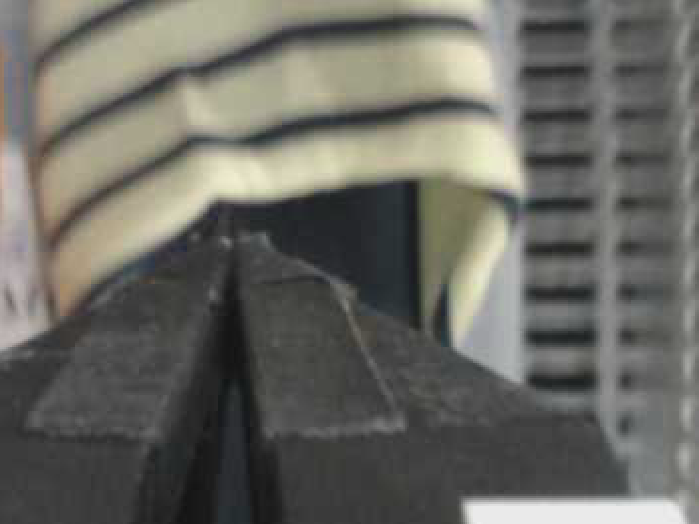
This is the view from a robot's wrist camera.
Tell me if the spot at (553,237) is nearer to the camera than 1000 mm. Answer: yes
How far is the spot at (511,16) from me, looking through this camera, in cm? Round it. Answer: Approximately 41 cm.
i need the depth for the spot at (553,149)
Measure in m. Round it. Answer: 0.42 m.
